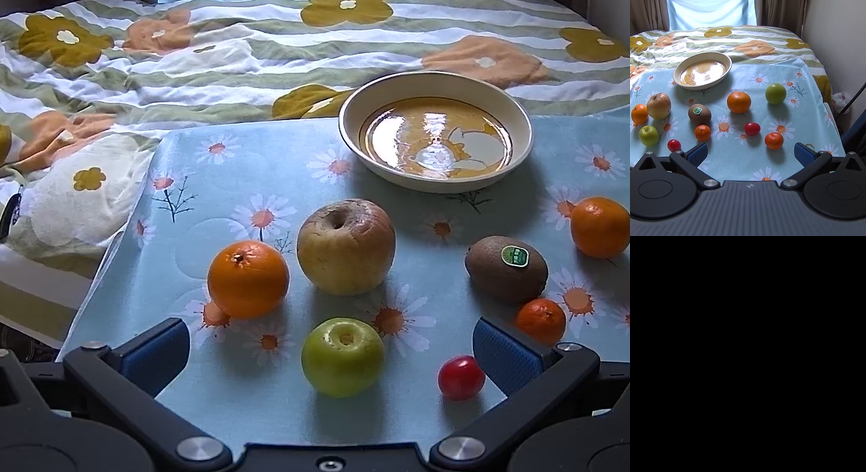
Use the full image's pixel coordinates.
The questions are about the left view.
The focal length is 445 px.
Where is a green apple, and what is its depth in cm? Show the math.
Location: (343, 357)
Endpoints: (301, 356), (384, 360)
Span in the image = sqrt((384 - 301)^2 + (360 - 356)^2) = 83 px
True span: about 5.1 cm
Distance = focal length * true span / span in the image = 445 * 5.1 / 83 = 27.3 cm
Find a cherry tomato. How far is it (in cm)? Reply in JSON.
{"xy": [460, 378], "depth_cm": 25.8}
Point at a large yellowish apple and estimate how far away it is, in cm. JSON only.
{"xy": [345, 247], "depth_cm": 29.8}
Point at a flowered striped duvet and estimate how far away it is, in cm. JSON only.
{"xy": [218, 59], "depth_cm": 105.1}
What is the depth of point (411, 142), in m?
0.453
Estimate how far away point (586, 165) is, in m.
0.418
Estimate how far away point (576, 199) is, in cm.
38.6
